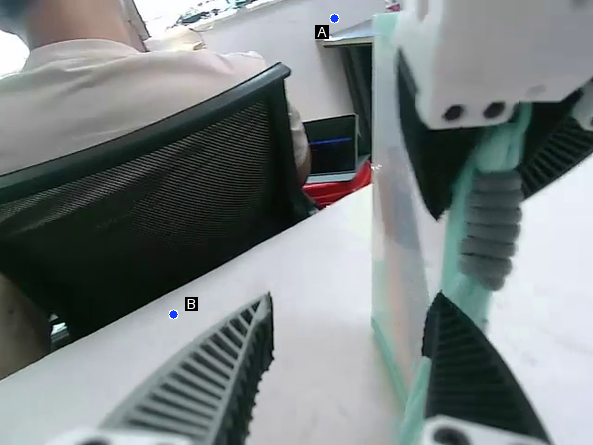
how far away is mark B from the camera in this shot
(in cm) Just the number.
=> 43.4
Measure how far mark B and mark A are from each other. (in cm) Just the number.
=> 230.0
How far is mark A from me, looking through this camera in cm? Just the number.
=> 233.9
